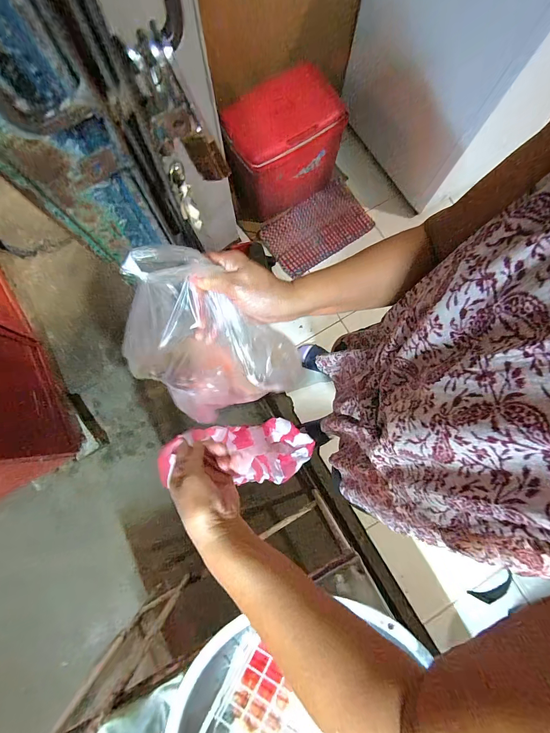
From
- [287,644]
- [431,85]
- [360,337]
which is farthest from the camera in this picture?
[431,85]

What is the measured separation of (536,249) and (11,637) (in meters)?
1.961

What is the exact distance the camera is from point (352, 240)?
1.418m

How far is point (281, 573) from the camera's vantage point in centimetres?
29.8

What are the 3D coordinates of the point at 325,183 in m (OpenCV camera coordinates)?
(0.234, -0.853, 1.426)

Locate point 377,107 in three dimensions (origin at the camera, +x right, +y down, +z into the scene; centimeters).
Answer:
(40.6, -103.0, 121.6)

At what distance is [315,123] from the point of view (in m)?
1.112

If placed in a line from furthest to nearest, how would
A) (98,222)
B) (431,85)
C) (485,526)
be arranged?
(431,85) → (98,222) → (485,526)

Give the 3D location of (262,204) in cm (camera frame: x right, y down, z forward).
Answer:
(-5.4, -69.8, 131.7)

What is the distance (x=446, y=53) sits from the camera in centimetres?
111.1

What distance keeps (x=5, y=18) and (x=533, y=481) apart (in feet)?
1.351

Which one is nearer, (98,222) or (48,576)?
(98,222)

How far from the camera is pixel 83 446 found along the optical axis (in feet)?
4.134

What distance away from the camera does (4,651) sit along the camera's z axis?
3.950ft

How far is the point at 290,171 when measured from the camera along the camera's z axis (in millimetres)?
1221

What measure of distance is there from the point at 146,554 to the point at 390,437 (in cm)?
130.1

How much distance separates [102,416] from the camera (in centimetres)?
132.7

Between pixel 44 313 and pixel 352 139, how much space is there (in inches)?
60.56

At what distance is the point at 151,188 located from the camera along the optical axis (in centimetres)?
33.3

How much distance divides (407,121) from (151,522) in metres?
1.909

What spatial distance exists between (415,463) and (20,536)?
1.698 metres

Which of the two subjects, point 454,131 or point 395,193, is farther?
point 395,193

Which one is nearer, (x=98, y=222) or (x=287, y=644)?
(x=287, y=644)
